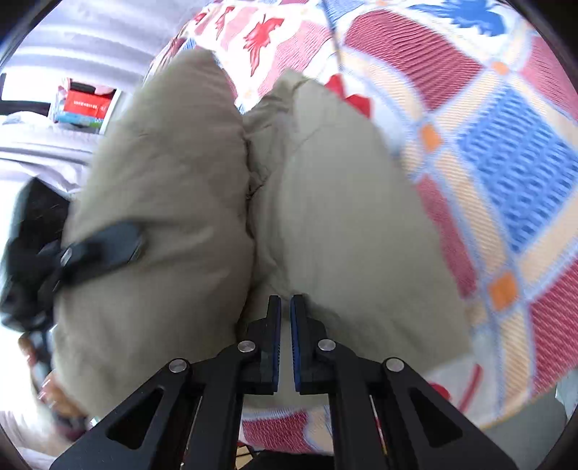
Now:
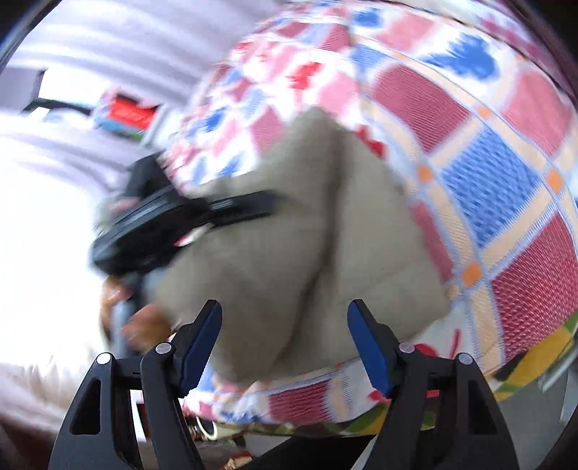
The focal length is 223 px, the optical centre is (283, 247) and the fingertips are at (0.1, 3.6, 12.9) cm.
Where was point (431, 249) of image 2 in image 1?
[446, 248]
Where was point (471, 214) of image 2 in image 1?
[500, 200]
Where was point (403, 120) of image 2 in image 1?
[394, 66]
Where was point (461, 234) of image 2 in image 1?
[489, 229]
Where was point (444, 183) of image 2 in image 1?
[460, 152]
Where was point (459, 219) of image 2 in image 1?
[485, 207]
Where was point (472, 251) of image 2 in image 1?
[504, 256]
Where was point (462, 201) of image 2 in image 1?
[487, 180]
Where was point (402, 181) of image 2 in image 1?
[400, 148]
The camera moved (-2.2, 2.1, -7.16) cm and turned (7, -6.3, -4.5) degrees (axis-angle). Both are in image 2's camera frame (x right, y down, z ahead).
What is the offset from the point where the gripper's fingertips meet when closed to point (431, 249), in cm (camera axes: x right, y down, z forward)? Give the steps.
Match in image 1: (446, 248)
Lens distortion: large, but it has little effect on this depth
With the camera's turn undone = (446, 248) rotated by (-7, 6.3, 4.5) degrees = (488, 292)
Parallax in x = 488 − 431 = 57 px
Pixels from centre = 488 − 283 = 205 px
Depth = (focal length × move right − pixels from centre × move ahead) / parallax = (223 × (-2.2) − 205 × (-7.16)) / 57 = (-490.6 − (-1467.8)) / 57 = 977.2 / 57 = 17.1 cm
Right of the camera ≈ 13.6 cm
Down from the camera ≈ 0.2 cm
From the fingertips = (right, down, depth) − fingertips = (13.6, 0.2, 17.1) − (0.1, 3.6, 12.9) = (13.5, -3.4, 4.2) cm
Between the fingers? no
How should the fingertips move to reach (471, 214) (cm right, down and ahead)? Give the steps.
Match in image 1: (500, 200)
Lens distortion: too large to triangulate
Depth by eye ≈ 14.3 cm
Right of the camera ≈ 16.6 cm
Down from the camera ≈ -2.9 cm
From the fingertips = (right, down, depth) − fingertips = (16.6, -2.9, 14.3) − (0.1, 3.6, 12.9) = (16.5, -6.5, 1.4) cm
Between the fingers? no
